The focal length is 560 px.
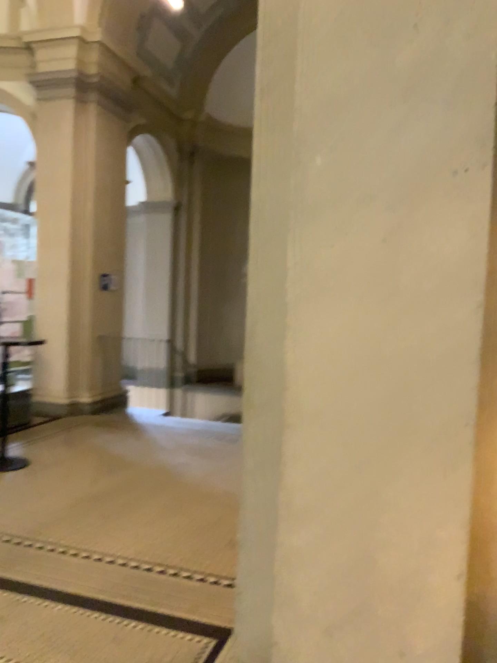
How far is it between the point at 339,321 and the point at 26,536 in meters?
2.83

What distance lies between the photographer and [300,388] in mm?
1640

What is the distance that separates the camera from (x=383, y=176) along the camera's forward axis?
1.55 metres

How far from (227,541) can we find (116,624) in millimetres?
1024

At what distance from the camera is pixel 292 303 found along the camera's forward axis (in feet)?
5.41

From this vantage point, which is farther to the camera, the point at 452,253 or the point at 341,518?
the point at 341,518

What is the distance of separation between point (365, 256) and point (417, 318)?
224mm

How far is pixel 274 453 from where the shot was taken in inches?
72.0

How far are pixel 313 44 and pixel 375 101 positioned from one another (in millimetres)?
252

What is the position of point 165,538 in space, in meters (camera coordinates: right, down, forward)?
(-0.53, 1.32, 3.52)

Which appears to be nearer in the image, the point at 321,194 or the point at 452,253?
the point at 452,253

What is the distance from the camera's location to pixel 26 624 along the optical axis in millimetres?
2559

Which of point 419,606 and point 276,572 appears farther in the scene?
point 276,572

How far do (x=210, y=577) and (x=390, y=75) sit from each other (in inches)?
103

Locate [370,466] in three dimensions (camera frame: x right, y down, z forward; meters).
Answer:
(0.34, 0.39, 1.59)

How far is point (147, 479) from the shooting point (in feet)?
15.3

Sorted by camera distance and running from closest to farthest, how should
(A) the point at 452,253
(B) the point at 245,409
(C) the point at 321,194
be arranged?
(A) the point at 452,253, (C) the point at 321,194, (B) the point at 245,409

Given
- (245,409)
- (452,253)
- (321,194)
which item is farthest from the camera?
(245,409)

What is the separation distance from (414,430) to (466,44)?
1037mm

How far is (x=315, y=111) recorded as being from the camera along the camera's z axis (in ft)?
5.23

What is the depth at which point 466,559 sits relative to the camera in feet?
5.43

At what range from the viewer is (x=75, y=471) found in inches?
188

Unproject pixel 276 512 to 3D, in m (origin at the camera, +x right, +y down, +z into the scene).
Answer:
(0.08, 0.56, 1.70)
